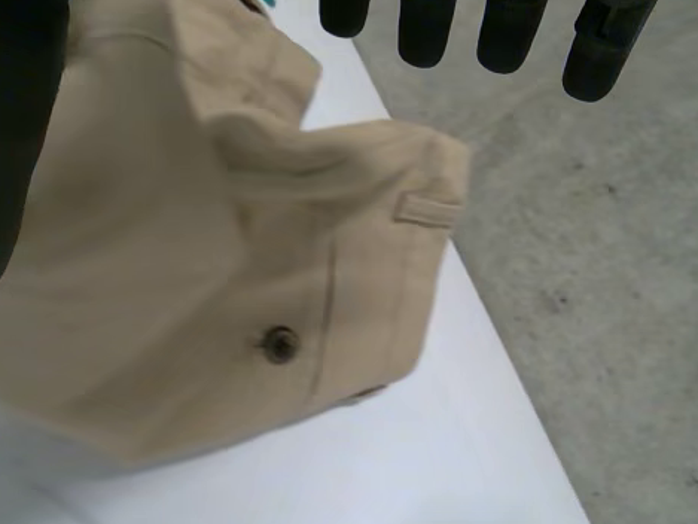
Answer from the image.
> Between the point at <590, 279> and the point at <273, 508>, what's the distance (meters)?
roughly 0.433m
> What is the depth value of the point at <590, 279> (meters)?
The depth is 0.598m.
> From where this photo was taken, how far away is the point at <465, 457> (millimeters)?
The camera is 459mm from the point at <465, 457>.
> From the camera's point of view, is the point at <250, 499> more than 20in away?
no
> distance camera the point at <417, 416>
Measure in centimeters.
Looks like 43.7cm.
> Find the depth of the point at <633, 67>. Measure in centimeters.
57.5cm from the camera.
